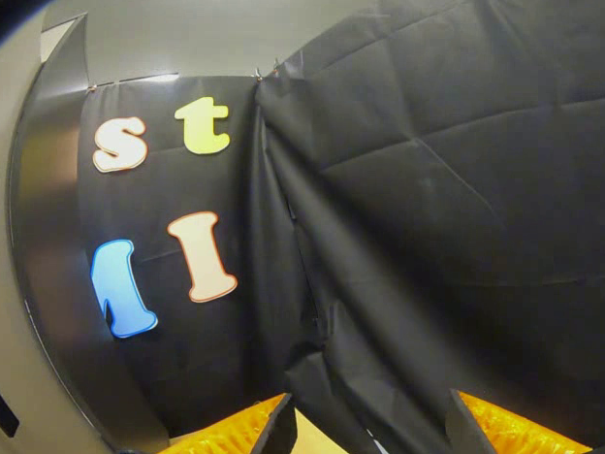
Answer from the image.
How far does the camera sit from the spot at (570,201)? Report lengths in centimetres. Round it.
36 centimetres.
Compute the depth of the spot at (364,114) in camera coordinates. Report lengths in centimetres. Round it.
72 centimetres.
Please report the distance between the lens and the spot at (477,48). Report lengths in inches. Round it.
18 inches.
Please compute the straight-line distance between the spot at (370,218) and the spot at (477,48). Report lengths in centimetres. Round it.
52 centimetres.
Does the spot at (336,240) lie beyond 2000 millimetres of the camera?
No.
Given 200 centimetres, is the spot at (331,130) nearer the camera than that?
Yes.
